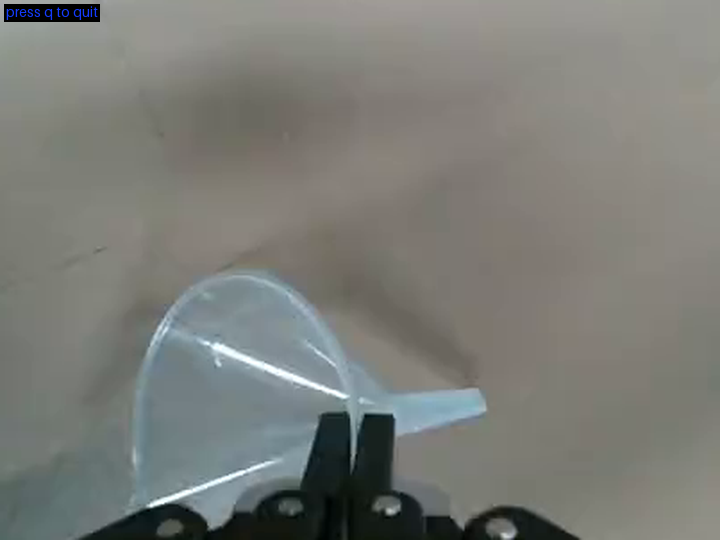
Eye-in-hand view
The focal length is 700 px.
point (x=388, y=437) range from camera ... 5.6 inches
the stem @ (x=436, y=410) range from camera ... 10.2 inches
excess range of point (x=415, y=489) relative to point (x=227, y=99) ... 3.1 inches
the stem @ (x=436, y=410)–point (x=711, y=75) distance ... 6.7 inches
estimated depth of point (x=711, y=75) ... 10.3 inches
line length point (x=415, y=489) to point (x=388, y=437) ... 6.1 inches
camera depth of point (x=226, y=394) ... 8.9 inches
